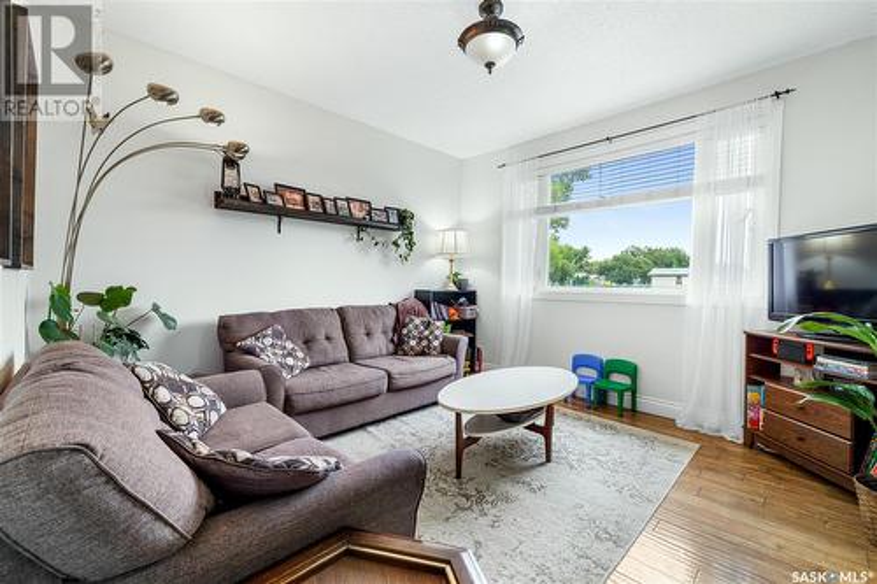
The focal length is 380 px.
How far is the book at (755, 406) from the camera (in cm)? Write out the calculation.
Opposite edges: (755, 384), (753, 429)
Real size ≈ 30.7 cm
Size in the image = √((755 - 753)² + (429 - 384)²) = 45 px
Distance from the camera = focal length × real size / size in the image = 380 × 30.7 / 45 = 259.2 cm
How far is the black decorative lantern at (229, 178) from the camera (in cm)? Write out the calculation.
Opposite edges: (231, 158), (231, 195)
Real size ≈ 27.9 cm
Size in the image = 195 - 158 = 37 px
Distance from the camera = focal length × real size / size in the image = 380 × 27.9 / 37 = 286.5 cm
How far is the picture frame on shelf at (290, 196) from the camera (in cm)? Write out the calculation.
Opposite edges: (274, 190), (306, 196)
Real size ≈ 27.2 cm
Size in the image = √((306 - 274)² + (196 - 190)²) = 33 px
Distance from the camera = focal length × real size / size in the image = 380 × 27.2 / 33 = 313.2 cm
